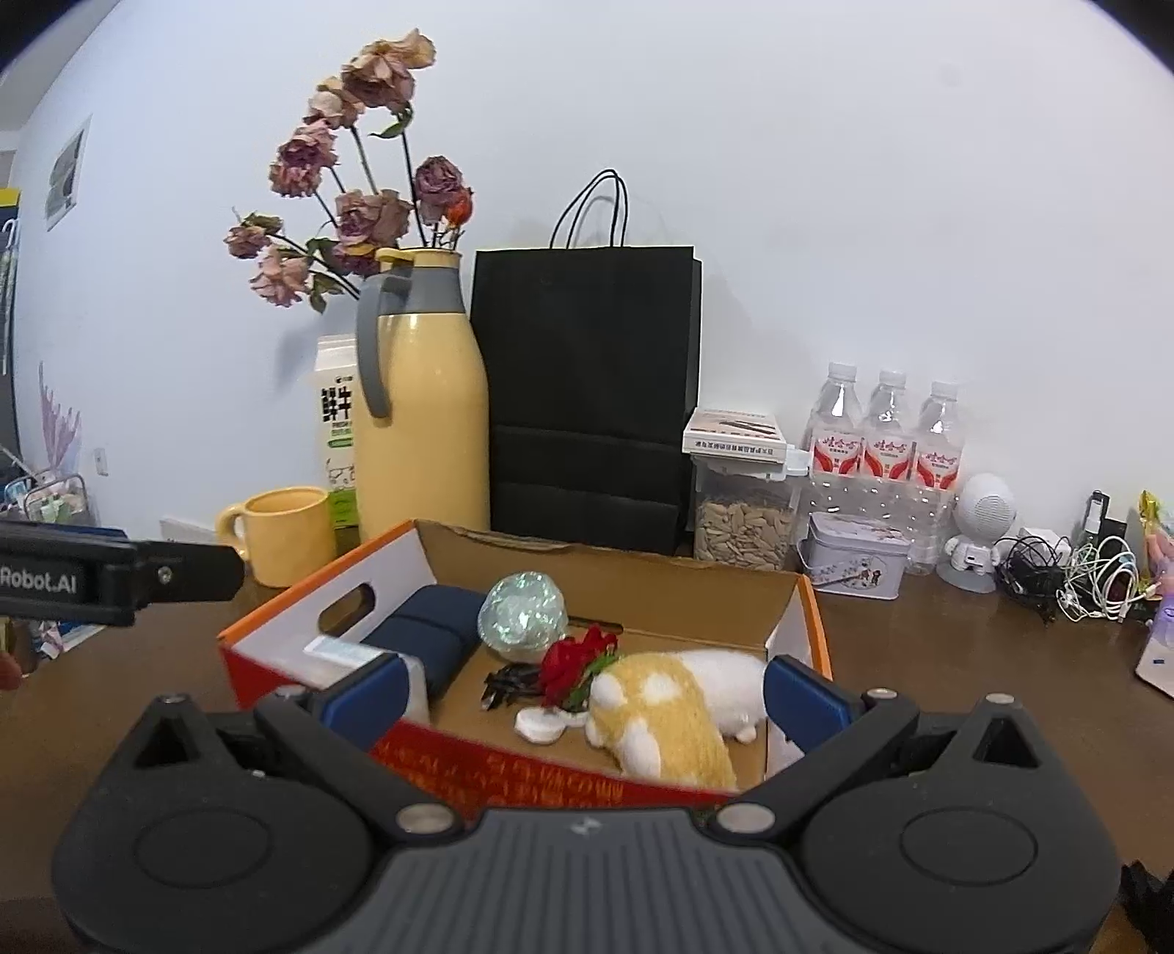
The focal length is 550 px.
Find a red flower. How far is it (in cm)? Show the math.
Position in the image: (564, 664)
Opposite edges: (541, 689), (600, 629)
Apparent span = sqrt((600 - 541)**2 + (689 - 629)**2) = 84 px
Real span ~ 4.9 cm
Distance from the camera = focal length * real span / apparent span = 550 * 4.9 / 84 = 32.1 cm
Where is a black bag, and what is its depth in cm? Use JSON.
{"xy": [588, 339], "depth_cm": 54.0}
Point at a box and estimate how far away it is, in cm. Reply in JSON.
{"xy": [470, 759], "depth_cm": 21.7}
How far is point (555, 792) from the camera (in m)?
0.211
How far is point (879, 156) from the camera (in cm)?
46.1
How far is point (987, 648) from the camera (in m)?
0.404
